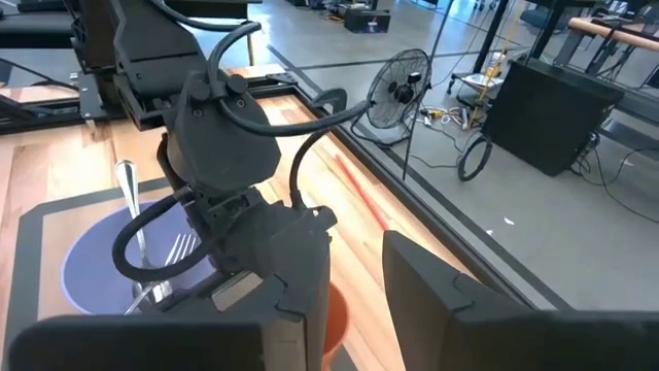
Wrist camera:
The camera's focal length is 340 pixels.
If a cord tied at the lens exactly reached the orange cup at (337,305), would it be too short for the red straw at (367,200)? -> yes
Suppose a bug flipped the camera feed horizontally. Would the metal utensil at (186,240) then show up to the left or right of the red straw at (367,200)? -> right
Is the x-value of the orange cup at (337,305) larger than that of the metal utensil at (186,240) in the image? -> yes
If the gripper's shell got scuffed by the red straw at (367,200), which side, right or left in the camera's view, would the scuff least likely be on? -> left
